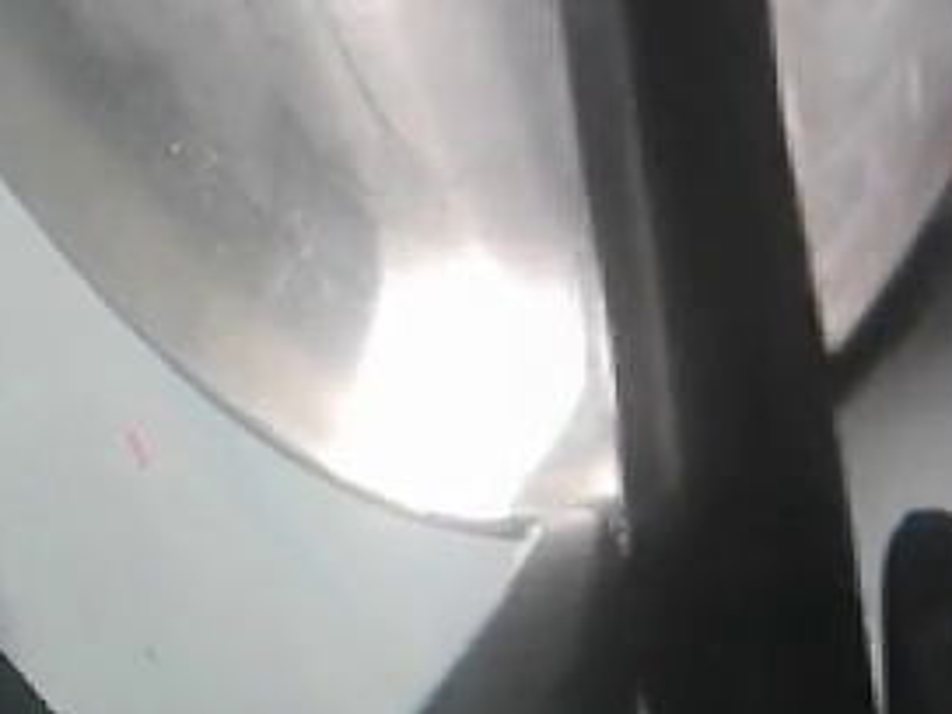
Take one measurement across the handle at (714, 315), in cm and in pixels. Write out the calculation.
True size ~ 1.2 cm
Edges: (611, 328), (813, 303)
Apparent size = sqrt((813 - 611)**2 + (328 - 303)**2) = 204 px
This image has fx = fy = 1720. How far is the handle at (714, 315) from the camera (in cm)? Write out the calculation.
Depth = focal length * true size / apparent size = 1720 * 1.2 / 204 = 10.1 cm
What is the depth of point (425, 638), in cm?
23.9
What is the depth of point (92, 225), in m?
0.237
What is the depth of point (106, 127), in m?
0.237
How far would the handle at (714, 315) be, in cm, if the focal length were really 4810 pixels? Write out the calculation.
Depth = focal length * true size / apparent size = 4810 * 1.2 / 204 = 28.3 cm
